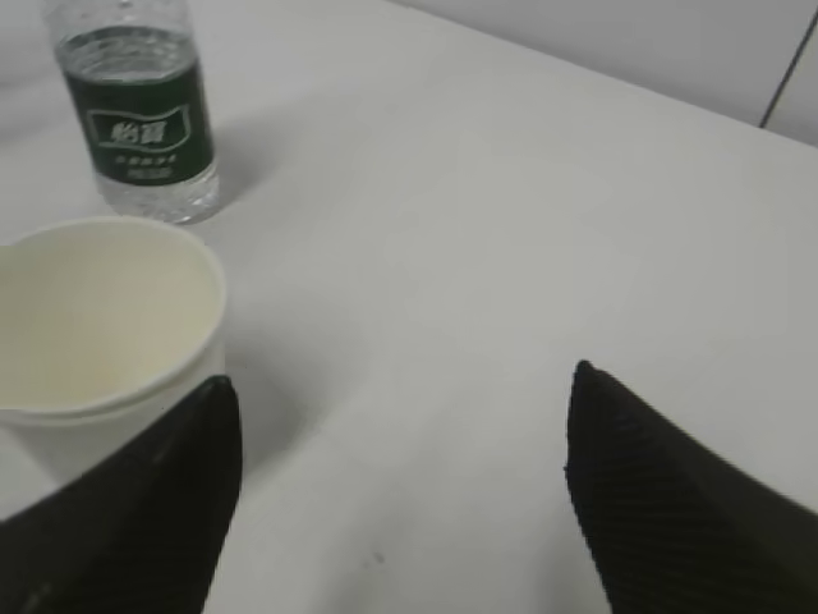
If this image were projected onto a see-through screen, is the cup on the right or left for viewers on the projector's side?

Left.

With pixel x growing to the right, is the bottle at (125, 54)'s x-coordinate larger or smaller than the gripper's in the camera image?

Smaller.

